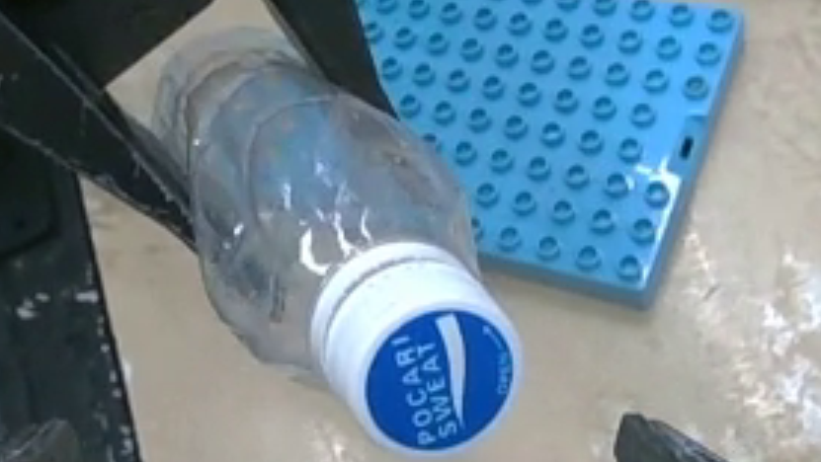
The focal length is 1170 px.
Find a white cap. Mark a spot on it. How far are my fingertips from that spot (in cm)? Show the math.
Where the fingertips would meet: at (341, 445), depth ≈ 14.9 cm
White cap: at (410, 339), depth ≈ 18.0 cm
Ahead = object depth - fingertip depth = 18.0 - 14.9 = 3.1 cm
Right of the fingertips ≈ 1.0 cm
Down from the fingertips ≈ -1.3 cm
Distance = √(ahead² + right² + down²) = √(3.1² + 1.0² + (-1.3)²) = 3.5 cm
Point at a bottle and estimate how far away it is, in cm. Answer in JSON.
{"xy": [333, 214], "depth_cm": 21.2}
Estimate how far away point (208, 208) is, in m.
0.243
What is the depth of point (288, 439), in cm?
46.7
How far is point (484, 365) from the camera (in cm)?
18.3
